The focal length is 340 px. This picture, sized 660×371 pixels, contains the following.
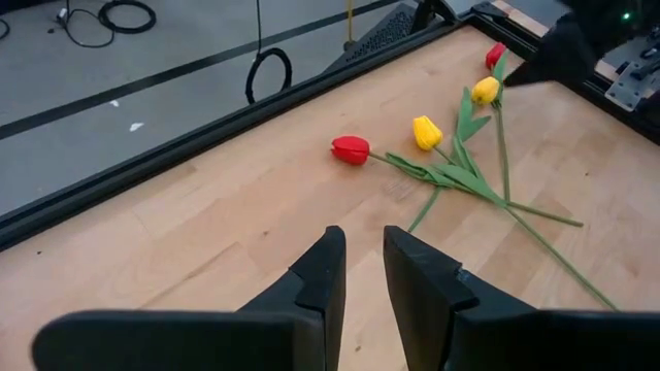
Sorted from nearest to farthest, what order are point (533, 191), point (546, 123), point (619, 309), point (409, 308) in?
point (409, 308) < point (619, 309) < point (533, 191) < point (546, 123)

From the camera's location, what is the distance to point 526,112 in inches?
21.50

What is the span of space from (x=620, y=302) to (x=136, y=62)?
199.6cm

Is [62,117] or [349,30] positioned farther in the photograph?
[349,30]

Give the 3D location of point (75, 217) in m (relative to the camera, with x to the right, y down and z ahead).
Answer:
(-0.242, 0.027, 0.311)

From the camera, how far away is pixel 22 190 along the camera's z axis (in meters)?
1.185

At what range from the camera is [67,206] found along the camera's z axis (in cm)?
30.2

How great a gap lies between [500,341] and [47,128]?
1.787m

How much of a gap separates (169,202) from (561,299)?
0.429 meters

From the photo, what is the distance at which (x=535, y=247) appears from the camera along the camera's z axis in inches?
15.47

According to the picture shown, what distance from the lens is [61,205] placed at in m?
0.300

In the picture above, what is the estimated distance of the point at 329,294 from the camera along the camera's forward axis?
2.56 inches

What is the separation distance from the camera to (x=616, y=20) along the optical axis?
0.348 meters

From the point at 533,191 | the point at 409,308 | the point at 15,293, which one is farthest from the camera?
the point at 533,191

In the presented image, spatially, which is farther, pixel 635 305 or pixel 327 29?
pixel 327 29

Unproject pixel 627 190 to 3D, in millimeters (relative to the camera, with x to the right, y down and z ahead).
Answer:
(433, 1, 484)

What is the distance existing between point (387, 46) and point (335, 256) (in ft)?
1.749

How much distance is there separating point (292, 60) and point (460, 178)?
1702 mm

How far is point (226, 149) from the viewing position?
38.8 cm

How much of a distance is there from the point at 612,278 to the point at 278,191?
403 mm

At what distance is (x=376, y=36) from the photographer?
109.7 cm

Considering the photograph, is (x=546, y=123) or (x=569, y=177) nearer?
(x=569, y=177)

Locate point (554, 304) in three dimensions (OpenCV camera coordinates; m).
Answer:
(0.239, 0.124, 0.355)
